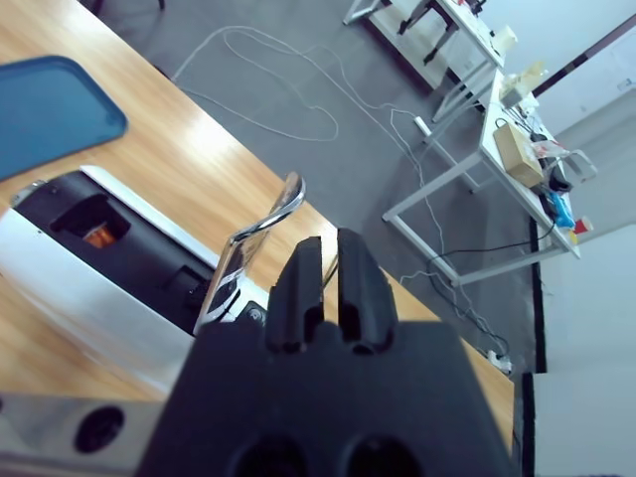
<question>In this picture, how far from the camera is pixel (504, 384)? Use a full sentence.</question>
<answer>Pixel (504, 384) appears at a camera distance of 0.738 m.</answer>
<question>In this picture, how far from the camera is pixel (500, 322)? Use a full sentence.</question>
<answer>Pixel (500, 322) appears at a camera distance of 2.291 m.</answer>
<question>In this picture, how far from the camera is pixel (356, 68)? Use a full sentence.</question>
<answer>Pixel (356, 68) appears at a camera distance of 2.583 m.</answer>
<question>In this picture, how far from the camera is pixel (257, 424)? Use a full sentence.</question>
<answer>Pixel (257, 424) appears at a camera distance of 0.044 m.</answer>
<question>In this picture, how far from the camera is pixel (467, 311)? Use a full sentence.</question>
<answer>Pixel (467, 311) appears at a camera distance of 2.101 m.</answer>
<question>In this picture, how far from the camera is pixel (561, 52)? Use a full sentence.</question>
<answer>Pixel (561, 52) appears at a camera distance of 3.113 m.</answer>
